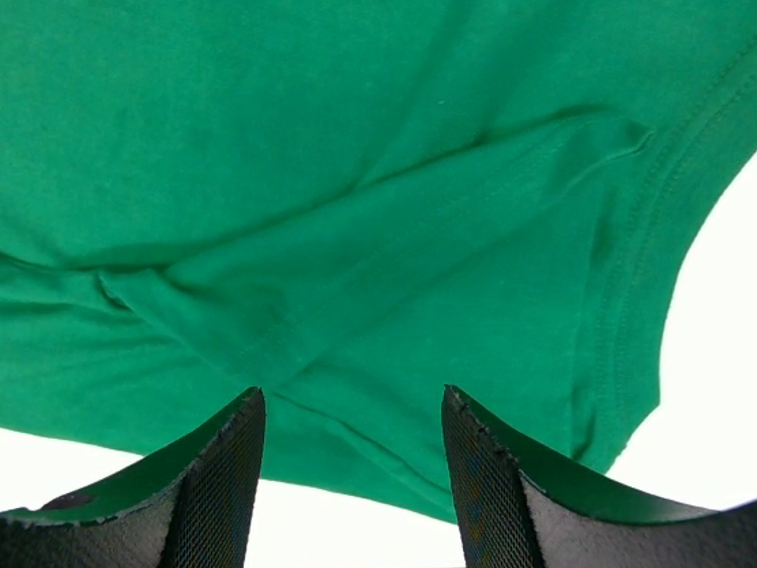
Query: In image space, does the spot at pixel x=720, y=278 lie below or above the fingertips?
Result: The spot at pixel x=720, y=278 appears above the fingertips in the image.
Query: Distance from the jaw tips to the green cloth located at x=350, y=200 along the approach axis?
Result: That'd be 7.5 cm.
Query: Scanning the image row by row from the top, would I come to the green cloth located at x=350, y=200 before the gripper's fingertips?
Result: Yes.
